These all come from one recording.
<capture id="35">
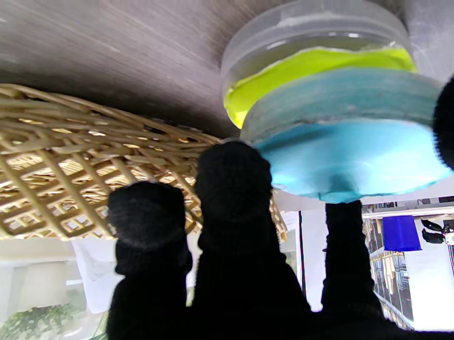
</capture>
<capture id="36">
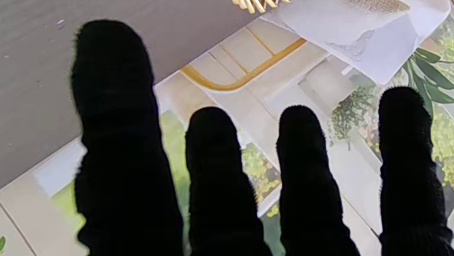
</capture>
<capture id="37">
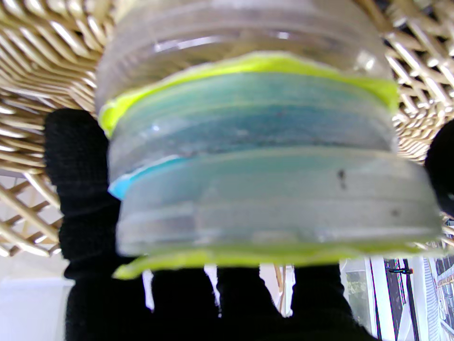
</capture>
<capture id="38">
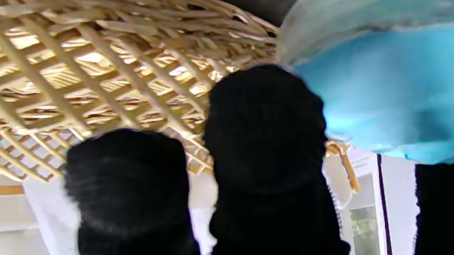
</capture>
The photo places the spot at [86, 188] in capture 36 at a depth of 3.6 inches.
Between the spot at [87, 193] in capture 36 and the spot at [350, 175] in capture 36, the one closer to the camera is the spot at [87, 193] in capture 36.
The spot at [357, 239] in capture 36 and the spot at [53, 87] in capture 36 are 15.9 inches apart.
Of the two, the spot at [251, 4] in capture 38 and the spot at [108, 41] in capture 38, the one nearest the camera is the spot at [108, 41] in capture 38.
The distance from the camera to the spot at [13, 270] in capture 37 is 11.1 inches.
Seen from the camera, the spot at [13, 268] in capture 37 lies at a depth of 11.1 inches.
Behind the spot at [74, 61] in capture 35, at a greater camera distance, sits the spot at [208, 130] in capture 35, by 3.0 inches.
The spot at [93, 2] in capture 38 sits 6.5 inches from the camera.
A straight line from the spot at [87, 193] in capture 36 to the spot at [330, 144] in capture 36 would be 18.7 inches long.
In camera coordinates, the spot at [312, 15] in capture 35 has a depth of 3.3 inches.
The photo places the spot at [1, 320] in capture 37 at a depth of 10.5 inches.
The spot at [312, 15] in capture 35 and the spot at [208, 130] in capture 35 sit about 5.0 inches from each other.
